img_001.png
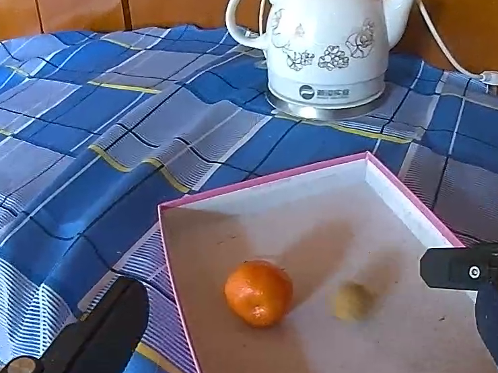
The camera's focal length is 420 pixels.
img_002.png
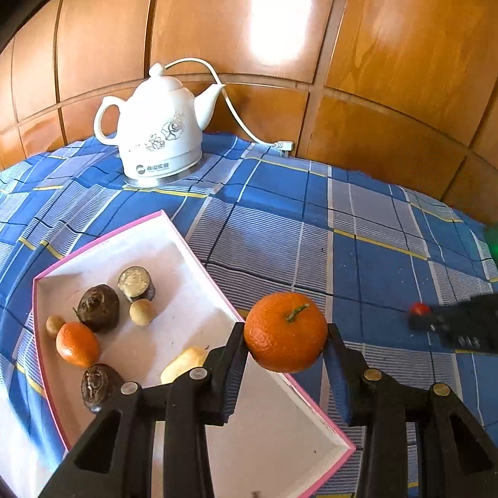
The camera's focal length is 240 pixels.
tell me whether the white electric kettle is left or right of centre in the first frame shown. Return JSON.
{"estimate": "right"}
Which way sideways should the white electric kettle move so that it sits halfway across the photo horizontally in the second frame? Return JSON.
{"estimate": "right"}
